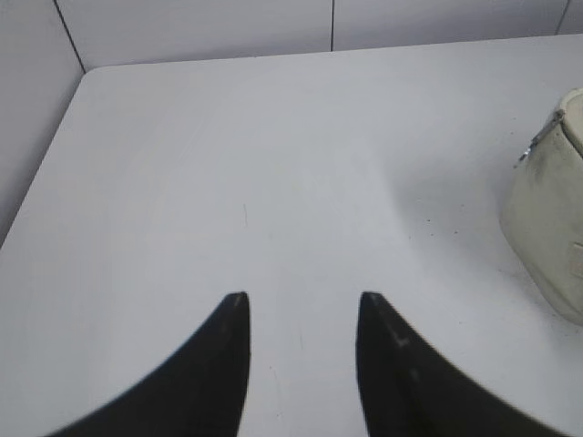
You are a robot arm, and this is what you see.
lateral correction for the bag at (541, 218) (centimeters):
right: 20.0
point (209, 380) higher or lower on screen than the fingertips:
lower
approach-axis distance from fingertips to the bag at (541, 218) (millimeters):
243
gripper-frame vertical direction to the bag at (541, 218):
down
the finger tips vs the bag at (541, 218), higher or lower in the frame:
lower
